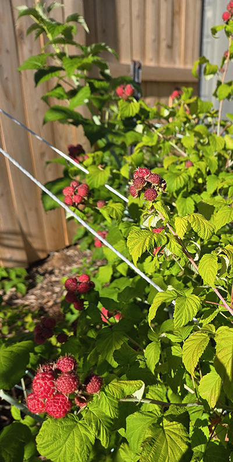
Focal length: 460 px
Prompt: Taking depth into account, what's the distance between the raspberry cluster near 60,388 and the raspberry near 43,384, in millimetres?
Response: about 13 mm

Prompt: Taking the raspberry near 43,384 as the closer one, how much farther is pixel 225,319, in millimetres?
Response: about 84 mm

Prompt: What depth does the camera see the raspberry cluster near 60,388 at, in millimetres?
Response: about 320 mm

